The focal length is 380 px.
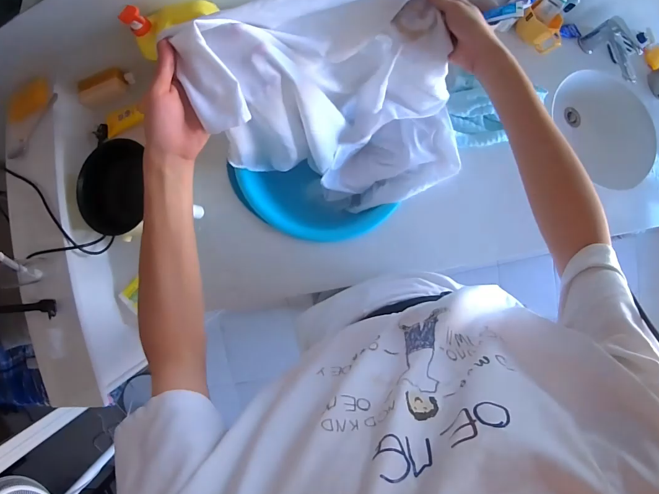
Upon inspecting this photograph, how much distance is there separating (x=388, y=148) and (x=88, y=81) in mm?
638

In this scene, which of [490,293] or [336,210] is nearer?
[490,293]

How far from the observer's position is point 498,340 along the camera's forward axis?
0.346 m

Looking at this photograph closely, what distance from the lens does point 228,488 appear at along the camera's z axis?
0.764ft

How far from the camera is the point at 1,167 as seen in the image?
0.565 metres

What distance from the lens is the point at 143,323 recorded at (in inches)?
14.72

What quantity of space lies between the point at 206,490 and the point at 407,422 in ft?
0.527

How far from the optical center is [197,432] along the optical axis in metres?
0.285

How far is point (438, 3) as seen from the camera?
1.212ft

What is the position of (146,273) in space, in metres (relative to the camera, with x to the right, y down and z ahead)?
(-0.194, 0.026, 0.372)

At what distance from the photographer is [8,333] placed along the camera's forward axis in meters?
1.143

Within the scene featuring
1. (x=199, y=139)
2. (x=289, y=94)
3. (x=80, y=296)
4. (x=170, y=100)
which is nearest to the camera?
(x=170, y=100)

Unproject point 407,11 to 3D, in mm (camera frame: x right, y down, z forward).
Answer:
(96, -281, 384)

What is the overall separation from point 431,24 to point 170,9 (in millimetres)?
391

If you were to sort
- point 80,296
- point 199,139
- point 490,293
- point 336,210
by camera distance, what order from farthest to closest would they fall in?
point 336,210 > point 80,296 > point 490,293 > point 199,139

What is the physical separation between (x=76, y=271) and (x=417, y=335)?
1.941 feet

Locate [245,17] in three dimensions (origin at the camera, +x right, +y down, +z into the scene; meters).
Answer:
(-0.079, -0.226, 0.318)

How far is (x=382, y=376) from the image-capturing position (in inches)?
12.92

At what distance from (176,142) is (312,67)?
0.671ft

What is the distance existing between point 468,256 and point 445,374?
3.836 feet

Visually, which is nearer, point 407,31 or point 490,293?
point 407,31

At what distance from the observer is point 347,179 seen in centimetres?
75.9
